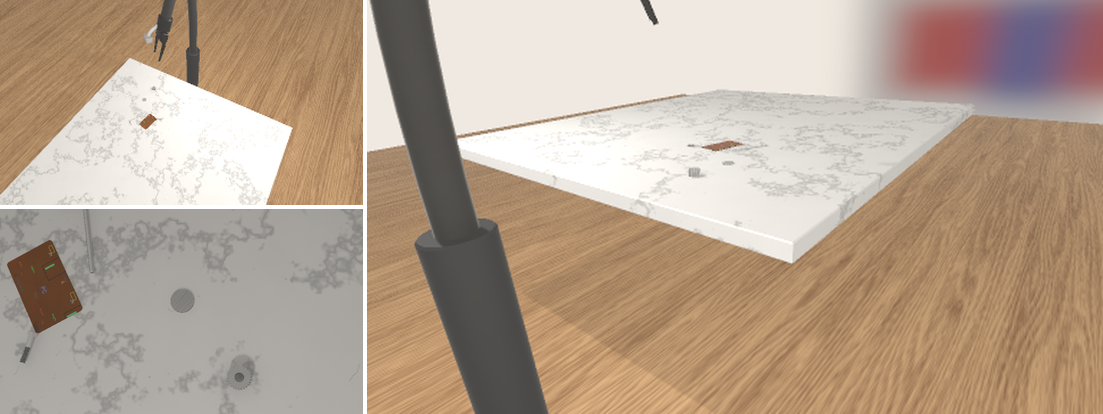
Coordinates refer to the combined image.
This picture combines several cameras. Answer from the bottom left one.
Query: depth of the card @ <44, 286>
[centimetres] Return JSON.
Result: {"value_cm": 40}
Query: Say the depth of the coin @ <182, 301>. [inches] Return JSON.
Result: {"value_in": 15}
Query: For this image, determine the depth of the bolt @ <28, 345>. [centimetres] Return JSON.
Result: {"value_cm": 38}
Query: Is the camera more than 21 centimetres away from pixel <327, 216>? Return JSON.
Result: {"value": true}
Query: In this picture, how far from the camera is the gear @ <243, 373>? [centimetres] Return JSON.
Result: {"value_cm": 34}
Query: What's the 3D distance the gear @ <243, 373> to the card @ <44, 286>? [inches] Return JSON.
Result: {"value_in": 9}
